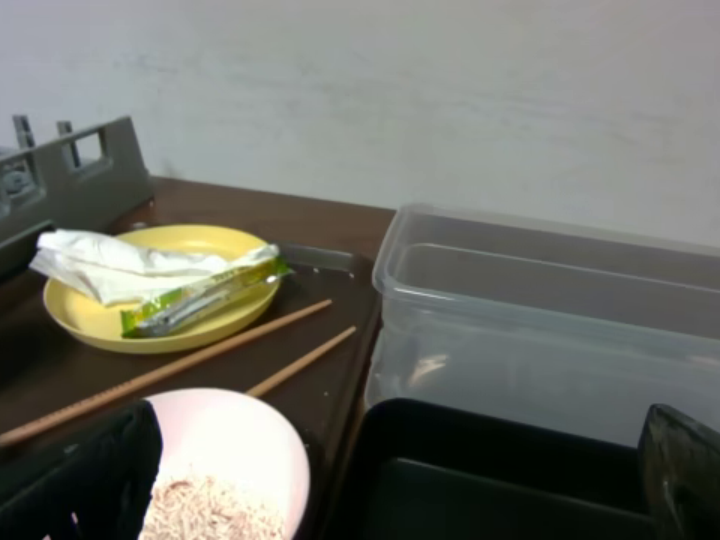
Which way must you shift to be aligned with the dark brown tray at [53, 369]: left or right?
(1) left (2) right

1

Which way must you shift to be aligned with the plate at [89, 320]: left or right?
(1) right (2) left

2

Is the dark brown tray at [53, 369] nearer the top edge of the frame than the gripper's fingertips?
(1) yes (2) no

1

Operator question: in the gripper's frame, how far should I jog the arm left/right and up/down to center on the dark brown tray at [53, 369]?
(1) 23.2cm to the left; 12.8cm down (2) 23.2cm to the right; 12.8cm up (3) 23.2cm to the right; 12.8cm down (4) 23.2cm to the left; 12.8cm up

1

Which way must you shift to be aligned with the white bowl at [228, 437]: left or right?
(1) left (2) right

1

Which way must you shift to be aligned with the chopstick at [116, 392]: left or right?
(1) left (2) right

1

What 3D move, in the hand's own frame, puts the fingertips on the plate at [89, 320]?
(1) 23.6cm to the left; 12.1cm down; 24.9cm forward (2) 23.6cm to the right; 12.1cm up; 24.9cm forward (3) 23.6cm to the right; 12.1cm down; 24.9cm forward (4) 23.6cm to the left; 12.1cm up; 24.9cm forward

1

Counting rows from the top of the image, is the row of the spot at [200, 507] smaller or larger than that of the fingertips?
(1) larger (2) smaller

1

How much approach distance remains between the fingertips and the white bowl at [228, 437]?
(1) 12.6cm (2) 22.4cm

1

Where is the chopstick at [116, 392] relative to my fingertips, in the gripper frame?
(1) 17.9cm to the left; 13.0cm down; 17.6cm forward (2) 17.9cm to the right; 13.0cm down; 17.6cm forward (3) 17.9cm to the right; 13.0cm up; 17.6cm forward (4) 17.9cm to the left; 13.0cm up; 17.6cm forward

1

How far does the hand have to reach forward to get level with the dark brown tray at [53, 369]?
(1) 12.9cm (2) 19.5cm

2

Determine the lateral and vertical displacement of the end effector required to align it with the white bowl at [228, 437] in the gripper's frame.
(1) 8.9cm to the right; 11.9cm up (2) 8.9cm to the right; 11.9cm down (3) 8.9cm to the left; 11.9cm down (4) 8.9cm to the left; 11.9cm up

3

